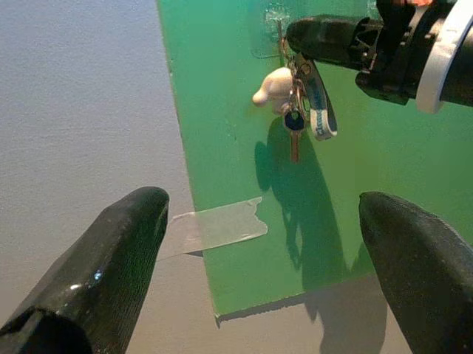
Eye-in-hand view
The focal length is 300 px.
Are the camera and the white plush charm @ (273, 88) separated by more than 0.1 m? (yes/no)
yes
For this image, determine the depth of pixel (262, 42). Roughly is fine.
Maybe 0.27 m.
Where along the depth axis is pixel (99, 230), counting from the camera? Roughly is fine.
I'd estimate 0.07 m.
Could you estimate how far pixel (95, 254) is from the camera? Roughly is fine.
Approximately 0.06 m.
